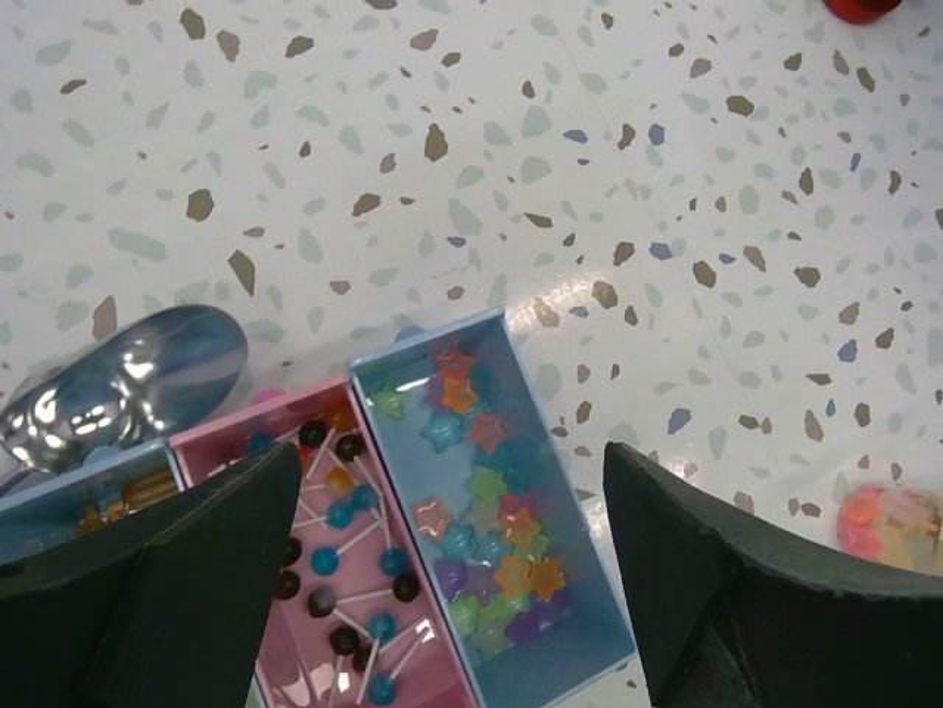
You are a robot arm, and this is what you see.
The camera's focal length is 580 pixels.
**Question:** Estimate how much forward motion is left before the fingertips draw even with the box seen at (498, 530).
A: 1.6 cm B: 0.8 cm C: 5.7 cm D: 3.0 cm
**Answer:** C: 5.7 cm

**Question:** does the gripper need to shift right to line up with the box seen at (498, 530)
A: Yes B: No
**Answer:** A: Yes

